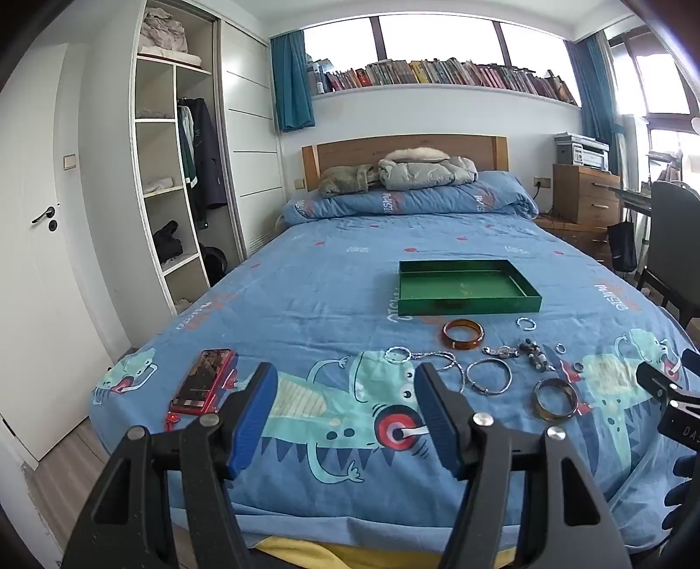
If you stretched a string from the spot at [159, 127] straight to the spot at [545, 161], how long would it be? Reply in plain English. The distance of the spot at [159, 127] from the spot at [545, 161] is about 8.6 ft.
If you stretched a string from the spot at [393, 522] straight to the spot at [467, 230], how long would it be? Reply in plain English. The distance of the spot at [393, 522] from the spot at [467, 230] is about 3.6 ft.
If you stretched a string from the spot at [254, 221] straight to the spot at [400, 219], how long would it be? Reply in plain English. The distance of the spot at [254, 221] from the spot at [400, 219] is about 3.1 ft.
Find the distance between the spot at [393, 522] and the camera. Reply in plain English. From the lens, the spot at [393, 522] is about 0.6 ft away.
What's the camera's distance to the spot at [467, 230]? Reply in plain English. The spot at [467, 230] appears at a camera distance of 3.4 ft.
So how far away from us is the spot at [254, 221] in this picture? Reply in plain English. The spot at [254, 221] lies at roughly 5.4 ft from the camera.
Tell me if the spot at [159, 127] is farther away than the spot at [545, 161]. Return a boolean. False
